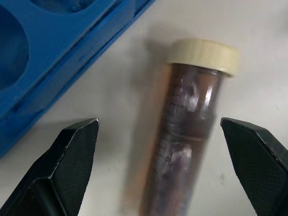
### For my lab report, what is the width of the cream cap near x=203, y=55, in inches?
0.5 in

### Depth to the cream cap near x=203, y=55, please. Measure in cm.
8.6 cm

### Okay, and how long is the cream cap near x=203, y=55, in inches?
1.4 in

